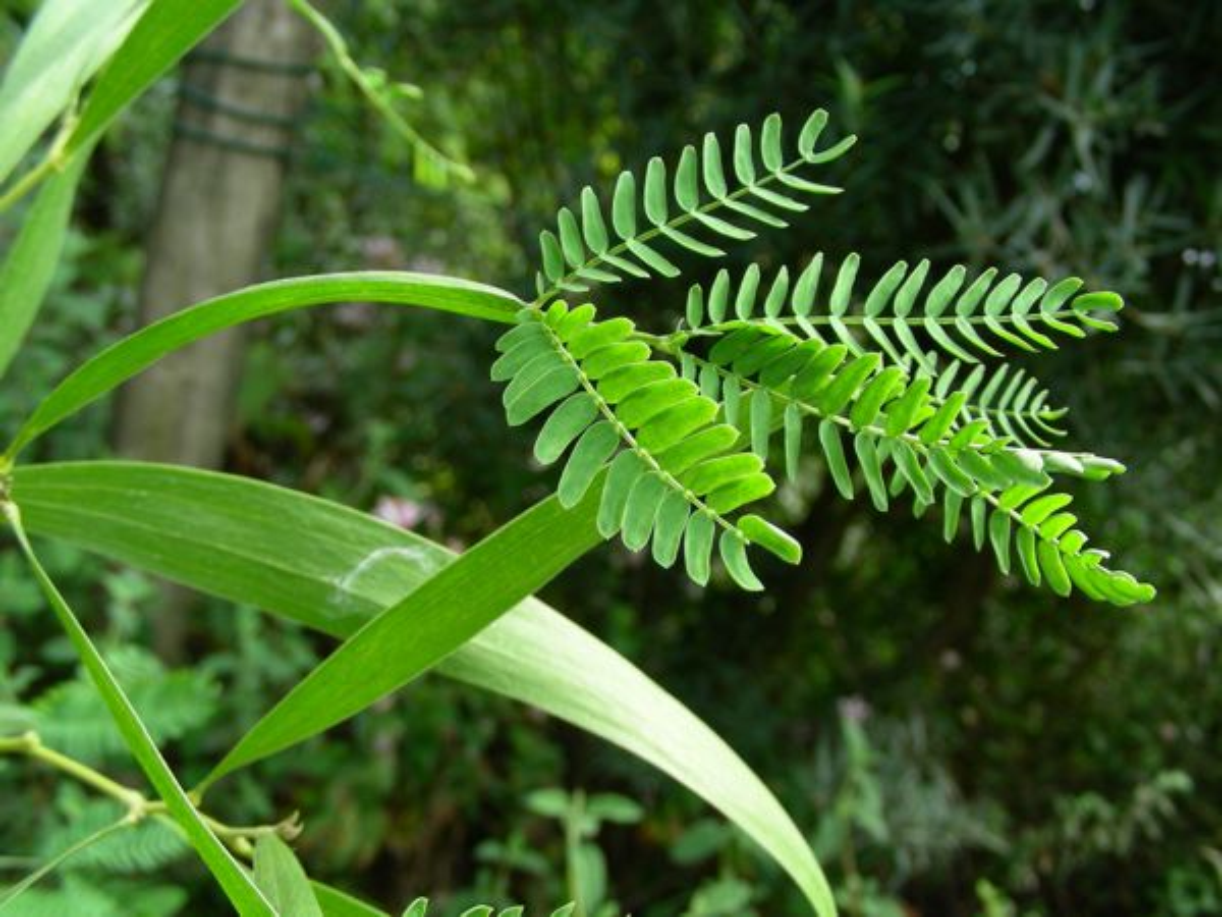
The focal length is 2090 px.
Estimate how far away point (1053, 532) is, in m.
0.159
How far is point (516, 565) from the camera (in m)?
0.188
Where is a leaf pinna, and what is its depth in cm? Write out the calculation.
Position in the image: (683, 208)
Endpoints: (536, 278), (854, 139)
Span in the image = √((854 - 536)² + (278 - 139)²) = 347 px
Actual span ≈ 2.9 cm
Depth = focal length · actual span / span in the image = 2090 · 2.9 / 347 = 17.5 cm
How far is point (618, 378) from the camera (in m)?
0.160
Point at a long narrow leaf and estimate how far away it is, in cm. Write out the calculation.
Position in the image: (424, 626)
Endpoints: (204, 781), (599, 496)
Span in the image = √((599 - 204)² + (781 - 496)²) = 487 px
Actual span ≈ 4.5 cm
Depth = focal length · actual span / span in the image = 2090 · 4.5 / 487 = 19.3 cm
